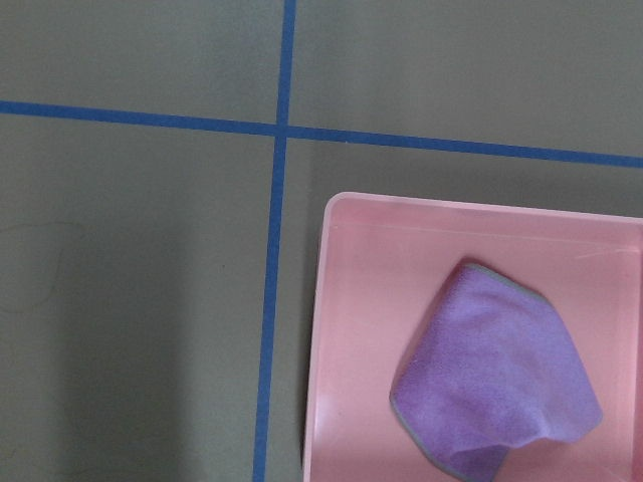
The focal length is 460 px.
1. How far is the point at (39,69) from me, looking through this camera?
373 mm
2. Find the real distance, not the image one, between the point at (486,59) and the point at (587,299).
236 mm
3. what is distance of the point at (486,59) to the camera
421 mm
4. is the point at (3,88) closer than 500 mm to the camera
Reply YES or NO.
YES
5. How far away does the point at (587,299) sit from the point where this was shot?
420 mm
